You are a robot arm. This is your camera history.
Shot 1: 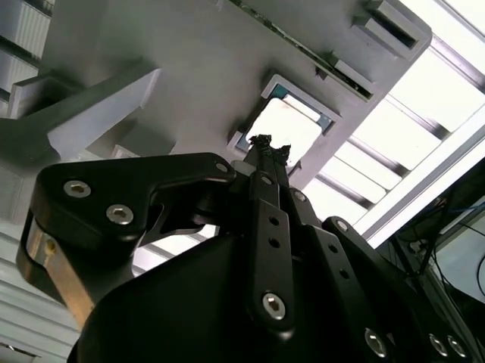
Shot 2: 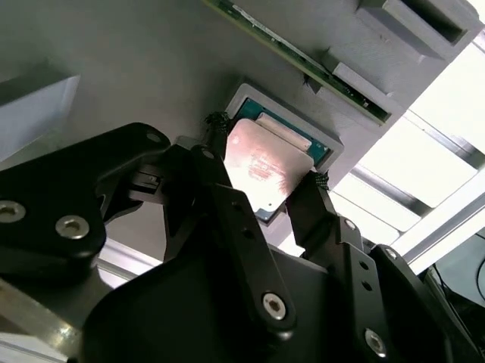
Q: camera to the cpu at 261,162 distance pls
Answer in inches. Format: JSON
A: {"result_in": 5.6}
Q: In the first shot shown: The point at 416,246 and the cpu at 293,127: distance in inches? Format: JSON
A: {"result_in": 52.6}
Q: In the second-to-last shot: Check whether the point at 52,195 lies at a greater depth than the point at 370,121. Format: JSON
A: {"result": false}
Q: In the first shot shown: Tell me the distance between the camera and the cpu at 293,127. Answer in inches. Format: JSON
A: {"result_in": 8.2}
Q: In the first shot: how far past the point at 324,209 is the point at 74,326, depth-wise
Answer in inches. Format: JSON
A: {"result_in": 4.7}
